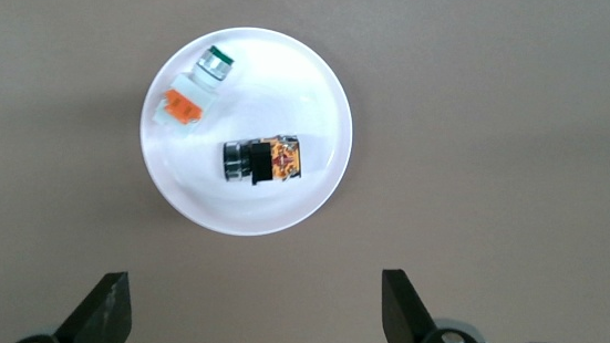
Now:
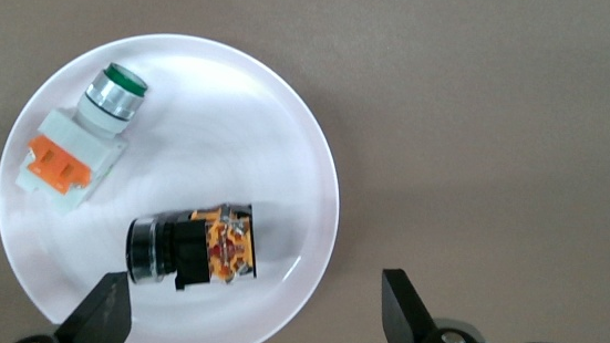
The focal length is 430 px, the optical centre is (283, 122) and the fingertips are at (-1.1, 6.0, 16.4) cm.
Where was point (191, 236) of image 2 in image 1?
[262, 151]
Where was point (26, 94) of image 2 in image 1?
[154, 64]
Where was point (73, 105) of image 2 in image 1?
[189, 71]
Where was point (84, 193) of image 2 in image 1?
[195, 125]
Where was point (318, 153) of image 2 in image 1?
[340, 104]
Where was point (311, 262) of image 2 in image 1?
[333, 172]
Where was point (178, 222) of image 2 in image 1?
[253, 144]
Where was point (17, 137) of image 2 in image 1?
[155, 90]
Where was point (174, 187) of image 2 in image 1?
[247, 124]
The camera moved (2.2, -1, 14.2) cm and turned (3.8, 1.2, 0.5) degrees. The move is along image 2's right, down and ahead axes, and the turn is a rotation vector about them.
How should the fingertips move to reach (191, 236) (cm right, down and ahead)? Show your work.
In image 1: (262, 151)
Lens distortion: small
Without the rotation = (262, 151) rotated by (-3.8, -1.2, -0.5) degrees = (253, 180)
Disparity in x = 253 - 191 = 62 px
Pixels from centre = 253 - 283 = -30 px
Depth = (focal length * move right - pixels from centre * move ahead) / disparity = (430 * 2.2 - (-30) * 14.2) / 62 = (946 - (-426)) / 62 = 1372 / 62 = 22.1 cm
Right of the camera = (x - centre x) * depth / focal length = (191 - 283) * 22.1 / 430 = -4.7 cm
Down from the camera = (y - centre y) * depth / focal length = (236 - 122) * 22.1 / 430 = 5.9 cm
Offset = (right, down, depth) - fingertips = (-4.7, 5.9, 22.1) - (-1.1, 6.0, 16.4) = (-3.6, -0.1, 5.7) cm
Between the fingers? no
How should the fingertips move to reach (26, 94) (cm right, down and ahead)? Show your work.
In image 1: (154, 64)
Lens distortion: small
Without the rotation = (154, 64) rotated by (-3.8, -1.2, -0.5) degrees = (145, 94)
Disparity in x = 145 - 26 = 119 px
Pixels from centre = 145 - 283 = -138 px
Depth = (focal length * move right - pixels from centre * move ahead) / disparity = (430 * 2.2 - (-138) * 14.2) / 119 = (946 - (-1959.6)) / 119 = 2905.6 / 119 = 24.4 cm
Right of the camera: about -14.7 cm
Down from the camera: about -1.6 cm
Offset = (right, down, depth) - fingertips = (-14.7, -1.6, 24.4) - (-1.1, 6.0, 16.4) = (-13.6, -7.6, 8.0) cm
Between the fingers? no
